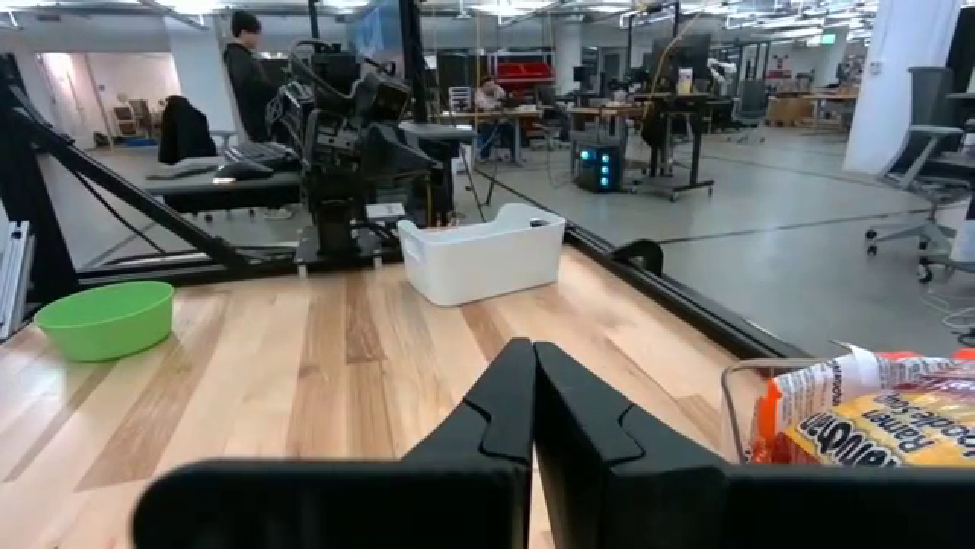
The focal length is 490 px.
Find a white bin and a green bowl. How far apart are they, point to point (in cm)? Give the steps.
White bin: pixel (476, 261), depth ≈ 56.5 cm
Green bowl: pixel (113, 305), depth ≈ 55.6 cm
Gap in the image plane ≈ 41.7 cm
Depth gap = 56.5 - 55.6 = 0.9 cm
Total distance = sqrt(gap in the image plane^2 + depth gap^2) = sqrt(41.7^2 + 0.9^2) = 41.7 cm
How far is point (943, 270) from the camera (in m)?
2.903
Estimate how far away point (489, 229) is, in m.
0.715
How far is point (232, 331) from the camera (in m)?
0.547
